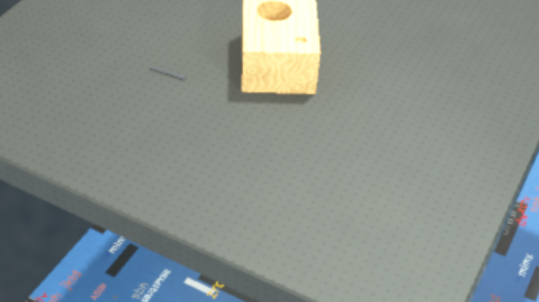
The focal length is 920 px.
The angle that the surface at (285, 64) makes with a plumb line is 0°.
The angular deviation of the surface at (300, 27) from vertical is 90°.
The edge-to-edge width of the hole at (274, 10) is 1.3 inches.
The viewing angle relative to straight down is 46°.
